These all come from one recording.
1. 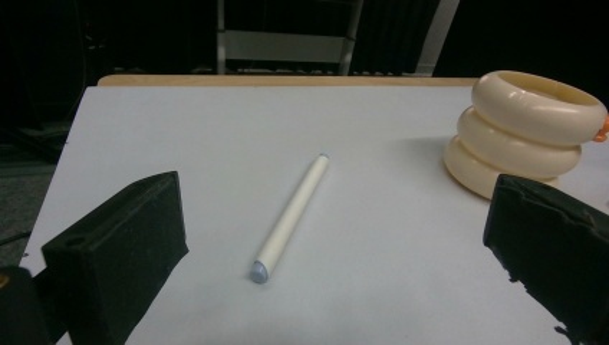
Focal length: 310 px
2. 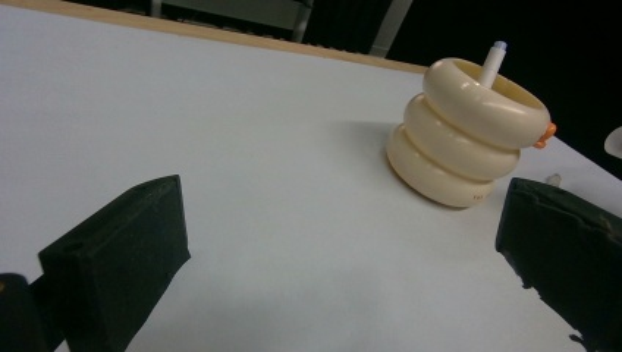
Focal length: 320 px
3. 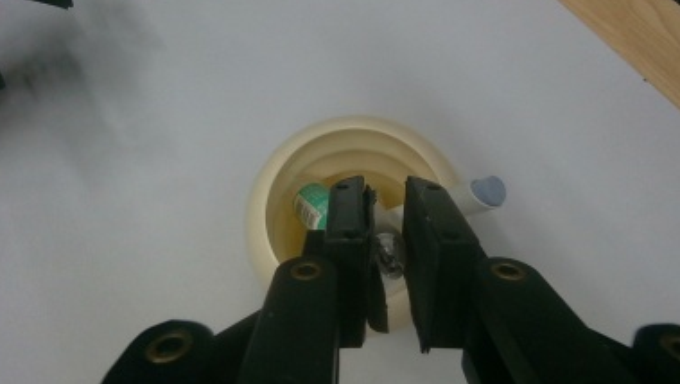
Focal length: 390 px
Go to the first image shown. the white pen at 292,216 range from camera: 222 millimetres
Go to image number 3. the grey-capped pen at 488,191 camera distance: 135 millimetres
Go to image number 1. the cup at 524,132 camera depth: 248 millimetres
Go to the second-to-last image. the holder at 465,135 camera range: 239 millimetres
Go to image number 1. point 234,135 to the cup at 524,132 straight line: 259 millimetres
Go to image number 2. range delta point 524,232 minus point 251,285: -87 millimetres
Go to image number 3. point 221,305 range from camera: 257 millimetres
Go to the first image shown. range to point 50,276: 57 millimetres
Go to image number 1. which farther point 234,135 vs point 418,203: point 234,135
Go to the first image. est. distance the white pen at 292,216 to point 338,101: 255 millimetres
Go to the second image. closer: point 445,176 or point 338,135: point 445,176
